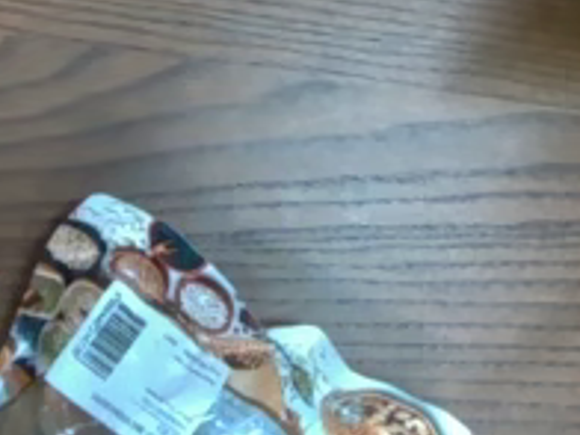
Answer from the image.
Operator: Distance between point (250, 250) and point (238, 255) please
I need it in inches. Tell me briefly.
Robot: 0.2 inches or so.
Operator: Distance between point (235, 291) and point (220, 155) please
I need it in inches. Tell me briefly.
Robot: 2.2 inches or so.
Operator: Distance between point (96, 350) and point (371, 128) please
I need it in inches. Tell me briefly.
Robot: 5.0 inches or so.
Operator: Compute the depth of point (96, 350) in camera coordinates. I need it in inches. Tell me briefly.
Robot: 12.1 inches.
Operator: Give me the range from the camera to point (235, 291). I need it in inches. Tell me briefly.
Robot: Around 12.5 inches.
